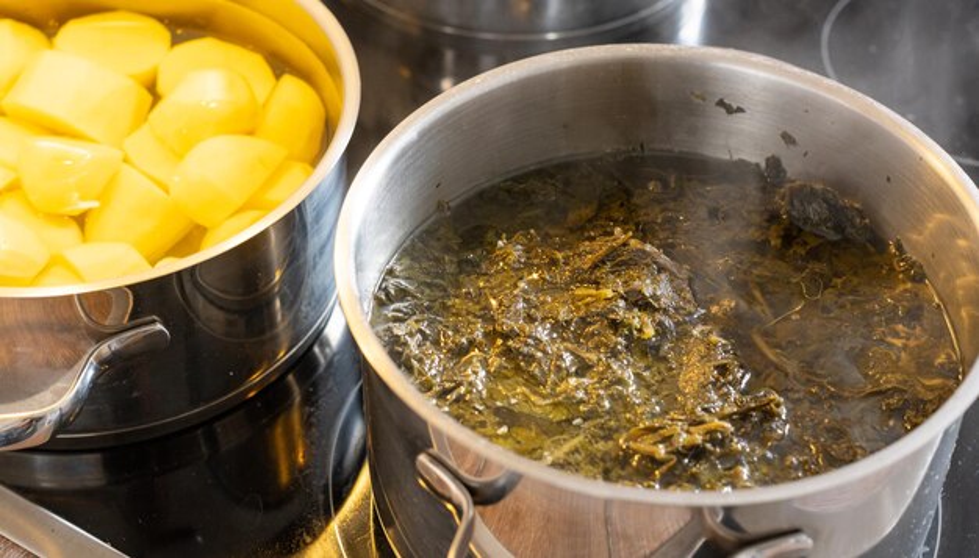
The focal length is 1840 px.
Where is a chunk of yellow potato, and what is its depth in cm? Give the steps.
Position in the image: (118, 42)
Endpoints: (58, 30), (169, 50)
Size in the image = √((169 − 58)² + (50 − 30)²) = 113 px
True size ≈ 5.0 cm
Depth = focal length × true size ÷ size in the image = 1840 × 5.0 ÷ 113 = 81.4 cm
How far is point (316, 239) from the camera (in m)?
0.728
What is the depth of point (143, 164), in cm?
77.3
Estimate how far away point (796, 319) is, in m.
0.704
